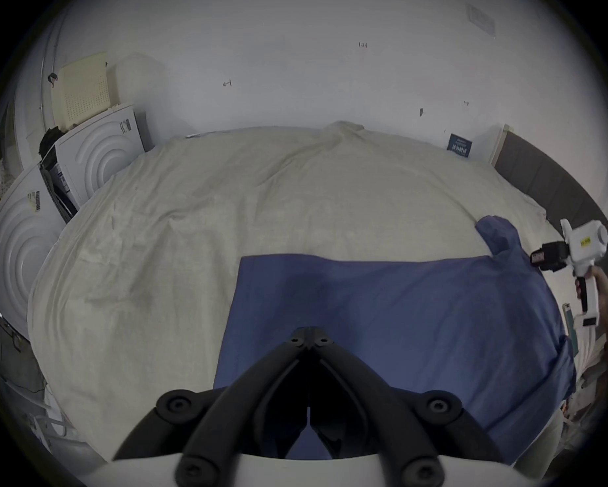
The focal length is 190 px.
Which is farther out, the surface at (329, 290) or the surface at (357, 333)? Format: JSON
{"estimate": "surface at (329, 290)"}

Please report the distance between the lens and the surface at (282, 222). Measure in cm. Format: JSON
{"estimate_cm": 27}

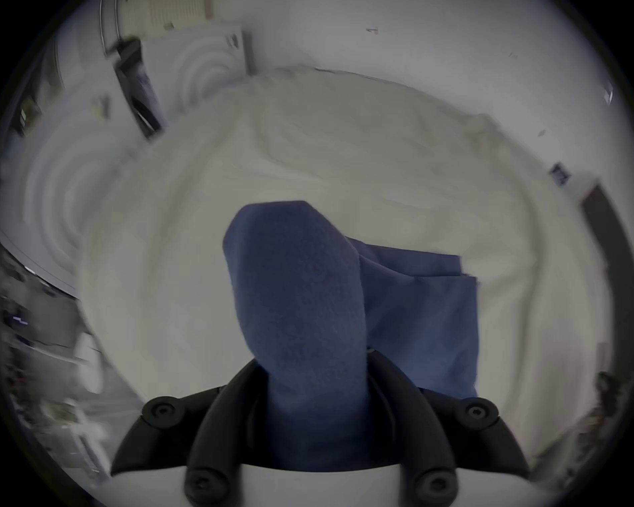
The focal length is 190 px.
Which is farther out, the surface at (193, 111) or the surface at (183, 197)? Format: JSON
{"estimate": "surface at (193, 111)"}

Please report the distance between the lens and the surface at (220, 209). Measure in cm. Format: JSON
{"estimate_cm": 21}

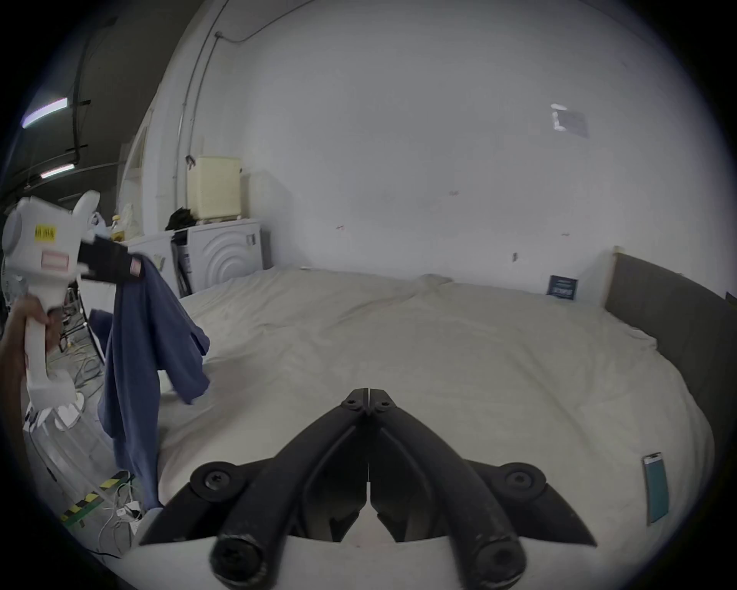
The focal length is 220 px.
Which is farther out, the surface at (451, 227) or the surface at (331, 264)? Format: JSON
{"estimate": "surface at (331, 264)"}

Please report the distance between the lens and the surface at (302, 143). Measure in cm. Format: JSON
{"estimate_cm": 118}

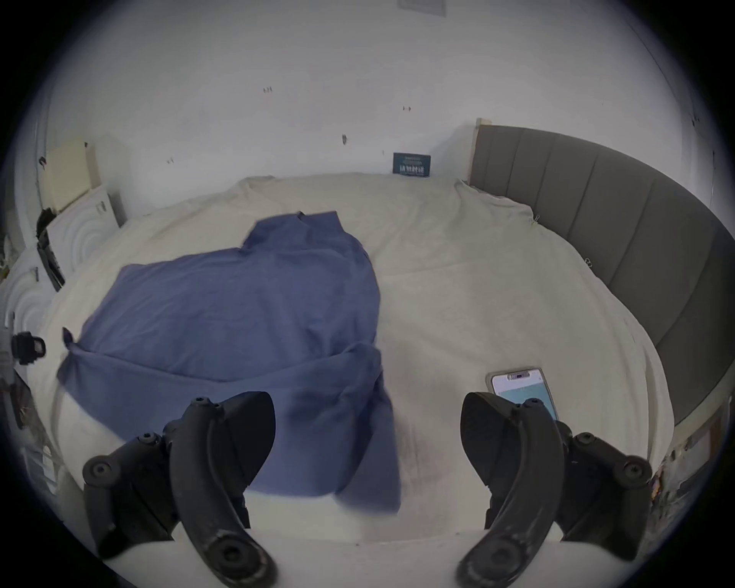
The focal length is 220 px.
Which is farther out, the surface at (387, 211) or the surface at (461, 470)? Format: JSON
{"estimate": "surface at (387, 211)"}

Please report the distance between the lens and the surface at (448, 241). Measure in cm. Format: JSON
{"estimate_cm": 38}

